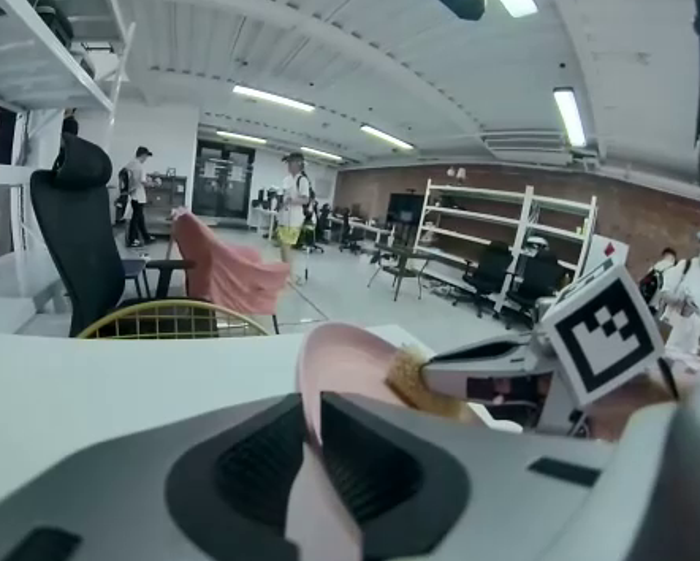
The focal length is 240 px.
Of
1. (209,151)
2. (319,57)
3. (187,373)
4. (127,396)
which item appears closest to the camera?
(127,396)

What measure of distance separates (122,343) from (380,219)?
19.168ft

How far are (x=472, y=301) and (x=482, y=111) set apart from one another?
301.3cm

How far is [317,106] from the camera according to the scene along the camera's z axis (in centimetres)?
380.5

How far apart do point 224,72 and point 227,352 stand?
4237 millimetres

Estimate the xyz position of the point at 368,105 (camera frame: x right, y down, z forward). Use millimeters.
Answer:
(388, -2950, 3525)

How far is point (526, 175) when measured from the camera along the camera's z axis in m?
3.803

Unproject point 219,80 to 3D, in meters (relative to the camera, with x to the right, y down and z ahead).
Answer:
(-1.946, -3.200, 2.723)

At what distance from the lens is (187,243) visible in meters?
1.116

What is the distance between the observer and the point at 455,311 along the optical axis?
10.864 ft

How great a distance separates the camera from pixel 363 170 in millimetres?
5855

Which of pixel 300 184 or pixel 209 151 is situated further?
pixel 209 151

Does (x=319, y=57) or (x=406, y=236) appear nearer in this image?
(x=319, y=57)

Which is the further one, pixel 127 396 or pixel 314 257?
pixel 314 257

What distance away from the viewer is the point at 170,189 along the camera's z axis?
3.638m

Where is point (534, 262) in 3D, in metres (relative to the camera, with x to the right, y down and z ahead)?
(2.715, -0.252, 3.141)

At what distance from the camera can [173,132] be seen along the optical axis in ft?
11.126

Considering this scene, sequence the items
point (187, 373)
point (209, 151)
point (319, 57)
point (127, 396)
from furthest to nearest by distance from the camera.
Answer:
point (209, 151), point (319, 57), point (187, 373), point (127, 396)

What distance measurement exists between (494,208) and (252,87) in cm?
453.2

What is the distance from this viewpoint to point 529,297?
10.184 ft

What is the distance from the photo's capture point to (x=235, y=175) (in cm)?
478.9

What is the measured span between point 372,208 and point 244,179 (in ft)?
10.401

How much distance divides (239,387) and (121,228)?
529.5 cm
